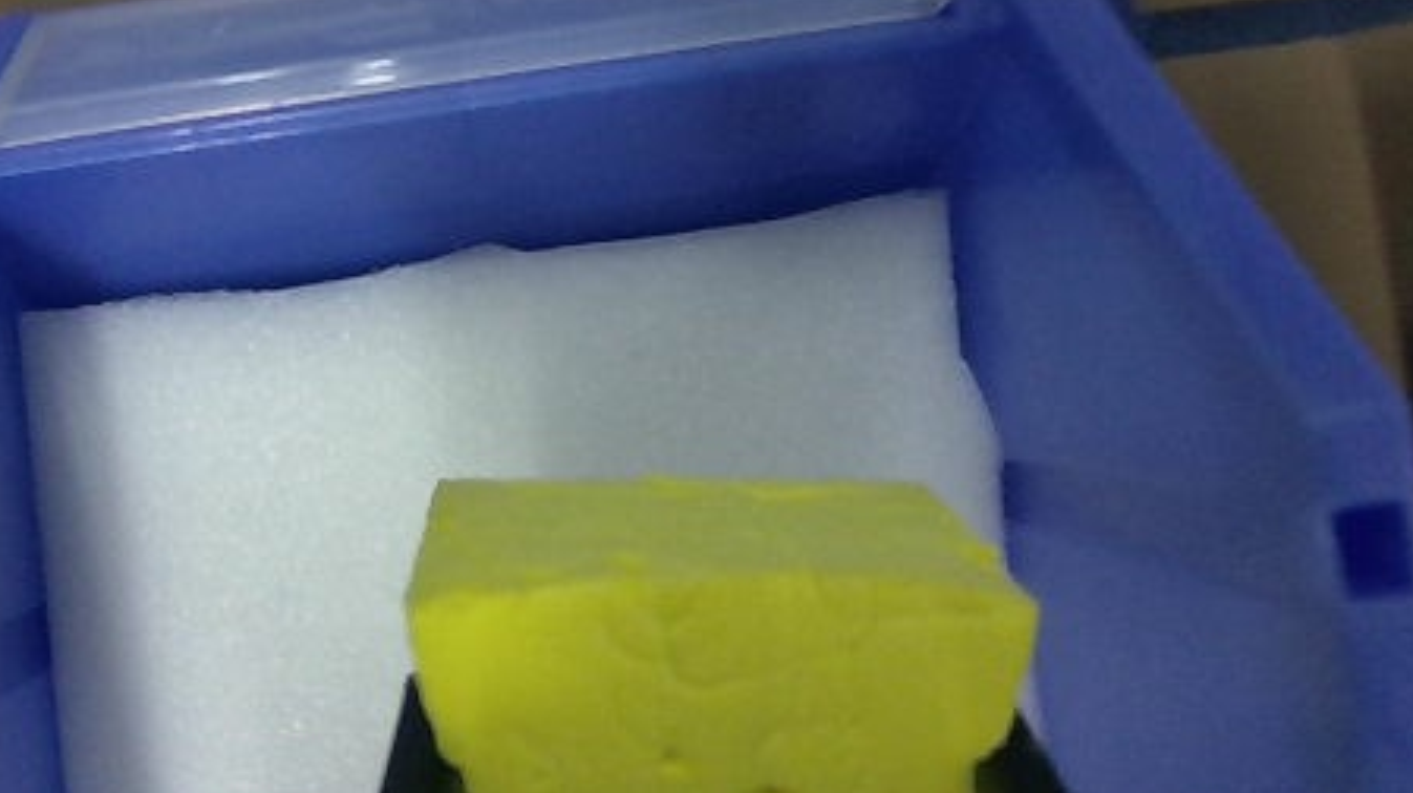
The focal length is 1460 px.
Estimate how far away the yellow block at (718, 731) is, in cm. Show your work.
True span: about 5.1 cm
Edges: (435, 731), (1002, 731)
Span in the image = 1002 - 435 = 567 px
Distance = focal length * true span / span in the image = 1460 * 5.1 / 567 = 13.1 cm
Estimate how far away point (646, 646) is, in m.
0.13
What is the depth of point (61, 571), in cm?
29.5
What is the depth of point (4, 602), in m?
0.28
